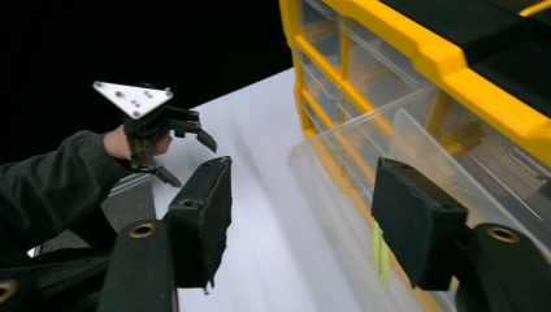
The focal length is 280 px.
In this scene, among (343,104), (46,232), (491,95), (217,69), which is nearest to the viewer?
(491,95)

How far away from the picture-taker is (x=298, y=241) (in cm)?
43.6

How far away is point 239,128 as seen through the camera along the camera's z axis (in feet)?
1.997

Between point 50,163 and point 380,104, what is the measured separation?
51.4cm

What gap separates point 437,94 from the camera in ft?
0.605

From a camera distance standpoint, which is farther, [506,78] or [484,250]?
[506,78]

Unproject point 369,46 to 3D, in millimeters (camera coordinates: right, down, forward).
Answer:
(76, -89, 225)

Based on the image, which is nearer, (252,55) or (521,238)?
(521,238)

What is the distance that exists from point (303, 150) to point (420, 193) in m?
0.098

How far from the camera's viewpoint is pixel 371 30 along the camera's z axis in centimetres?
21.7

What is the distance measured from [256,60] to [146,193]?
839 millimetres

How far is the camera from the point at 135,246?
2.44 inches

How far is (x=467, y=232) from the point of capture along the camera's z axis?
0.072m

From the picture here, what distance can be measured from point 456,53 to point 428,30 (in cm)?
2.8

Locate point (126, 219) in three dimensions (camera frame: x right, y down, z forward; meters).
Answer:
(-0.694, 0.292, 1.320)

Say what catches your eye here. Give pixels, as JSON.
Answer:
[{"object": "open drawer", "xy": [358, 148]}]

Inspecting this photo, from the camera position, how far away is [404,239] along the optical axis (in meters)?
0.083

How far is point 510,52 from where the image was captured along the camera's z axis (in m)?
0.167
